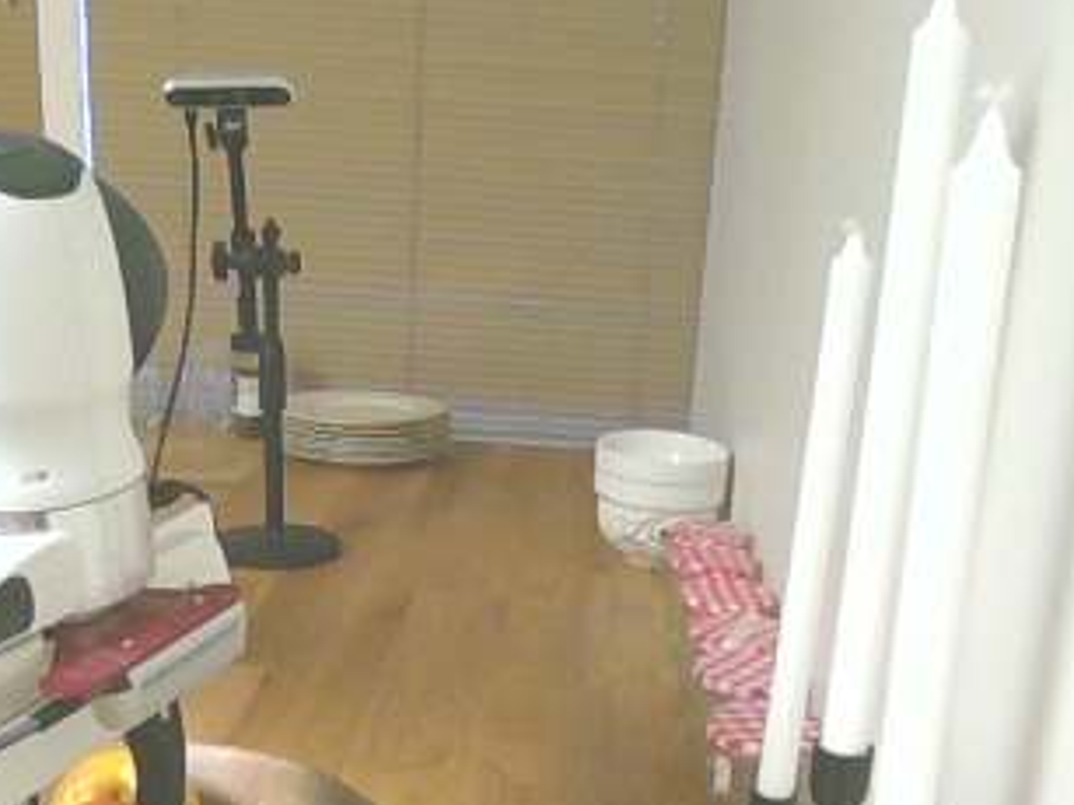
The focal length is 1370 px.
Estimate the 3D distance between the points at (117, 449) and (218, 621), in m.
0.135
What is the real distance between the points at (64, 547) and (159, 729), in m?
0.140
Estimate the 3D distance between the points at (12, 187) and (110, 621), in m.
0.177
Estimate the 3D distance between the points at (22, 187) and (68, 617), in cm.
16.9
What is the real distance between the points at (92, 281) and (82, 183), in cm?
3.6
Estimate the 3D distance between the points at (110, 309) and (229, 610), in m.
0.182
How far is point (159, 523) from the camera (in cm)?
62.7
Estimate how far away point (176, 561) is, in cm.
62.0
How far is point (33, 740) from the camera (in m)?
0.564
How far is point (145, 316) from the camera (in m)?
0.629
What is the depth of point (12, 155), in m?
0.494
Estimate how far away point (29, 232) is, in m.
0.488
